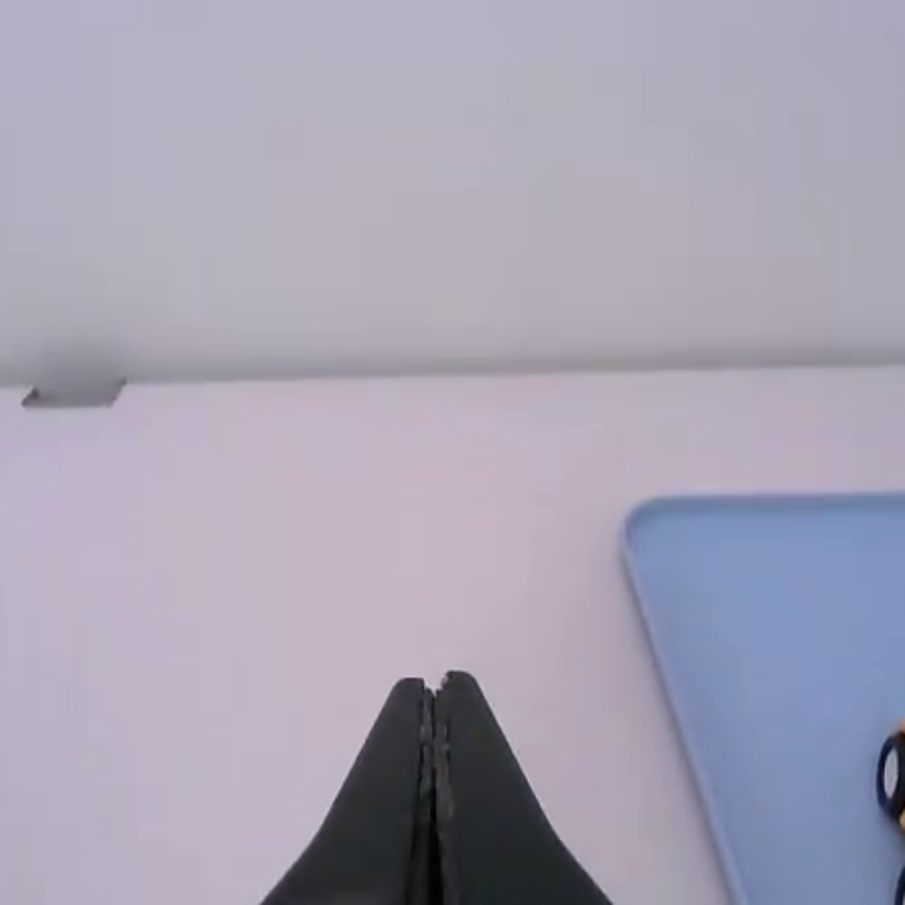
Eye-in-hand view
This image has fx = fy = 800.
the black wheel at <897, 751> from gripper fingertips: 261 millimeters.
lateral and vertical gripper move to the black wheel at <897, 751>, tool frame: 164 millimeters right / 154 millimeters down.
